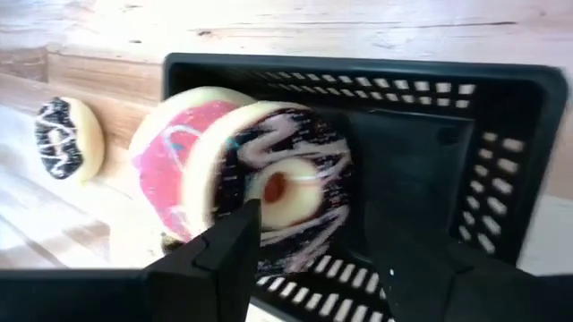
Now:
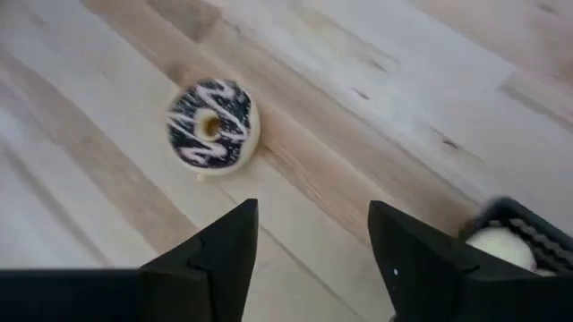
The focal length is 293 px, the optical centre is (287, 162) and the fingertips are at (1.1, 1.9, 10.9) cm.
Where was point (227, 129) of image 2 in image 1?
[62, 137]
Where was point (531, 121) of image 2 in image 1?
out of view
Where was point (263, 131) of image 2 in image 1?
[105, 122]
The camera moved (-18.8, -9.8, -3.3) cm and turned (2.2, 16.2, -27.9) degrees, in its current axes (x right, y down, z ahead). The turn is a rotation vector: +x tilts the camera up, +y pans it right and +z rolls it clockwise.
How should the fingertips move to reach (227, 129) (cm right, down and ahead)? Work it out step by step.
In image 1: (62, 137)
Lens distortion: small
With the camera's turn undone = (62, 137) rotated by (-2.2, -16.2, 27.9) degrees = (-51, -15)
Shift in x = -51 - 227 = -278 px
Pixels from centre = -51 - 287 = -338 px
Depth = (focal length × move right - pixels from centre × move ahead) / shift = (293 × (-18.8) - (-338) × (-3.3)) / (-278) = (-5508.4 - 1115.4) / (-278) = -6623.8 / (-278) = 23.8 cm
Right of the camera = (x - centre x) × depth / focal length = (227 - 287) × 23.8 / 293 = -4.9 cm
Down from the camera = (y - centre y) × depth / focal length = (129 - 162) × 23.8 / 293 = -2.7 cm
Offset = (right, down, depth) - fingertips = (-4.9, -2.7, 23.8) - (1.1, 1.9, 10.9) = (-6.0, -4.6, 12.9) cm
Between the fingers? no
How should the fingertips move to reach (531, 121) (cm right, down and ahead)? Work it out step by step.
In image 1: out of view, so can't triangulate
Depth ≈ 21.1 cm
Right of the camera ≈ 17.8 cm
Down from the camera ≈ -3.0 cm
Offset = (right, down, depth) - fingertips = (17.8, -3.0, 21.1) - (1.1, 1.9, 10.9) = (16.7, -4.9, 10.2) cm
Between the fingers? no
